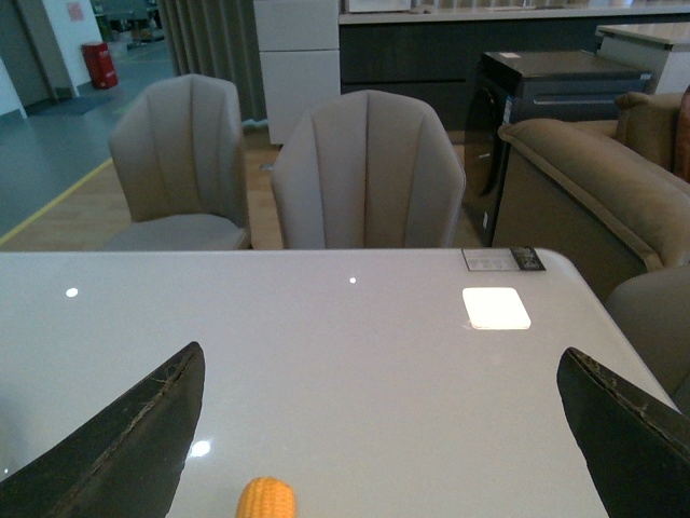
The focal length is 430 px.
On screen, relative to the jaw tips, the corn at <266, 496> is lower.
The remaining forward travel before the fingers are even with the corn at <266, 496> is 5.0 inches.
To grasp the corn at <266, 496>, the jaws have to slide left.
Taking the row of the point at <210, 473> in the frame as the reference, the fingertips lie above it.
